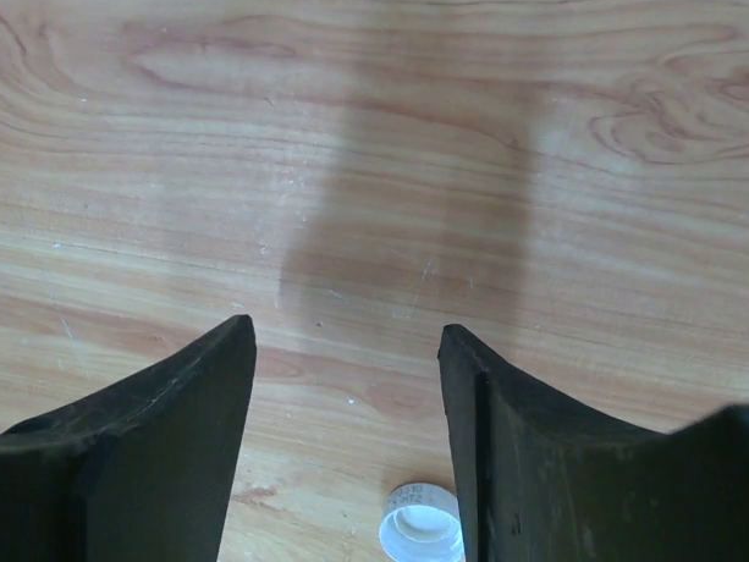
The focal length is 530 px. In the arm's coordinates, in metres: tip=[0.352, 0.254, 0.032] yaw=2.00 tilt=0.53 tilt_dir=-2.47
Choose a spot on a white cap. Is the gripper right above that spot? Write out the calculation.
White cap: pixel (419, 530)
Where the gripper would land: (354, 305)
Offset right in the image ≈ 0.022 m
Offset up in the image ≈ -0.091 m
Image right, in the arm's axes = (cos(yaw), sin(yaw)) = (cos(2.00), sin(2.00)) = (-0.416, 0.909)
Image up, in the arm's axes = (-sin(yaw), cos(yaw)) = (-0.909, -0.416)
Move = offset right × image right + offset up × image up = 0.022 × (-0.416, 0.909) + (-0.091) × (-0.909, -0.416) = (0.074, 0.058) m
Goal = tip + move = (0.352, 0.254) + (0.074, 0.058) = (0.426, 0.312) m
Length of the move = √(0.074² + 0.058²) = 0.094 m
Lined up (within 0.02 m)? 0.094 ≥ 0.02, so no
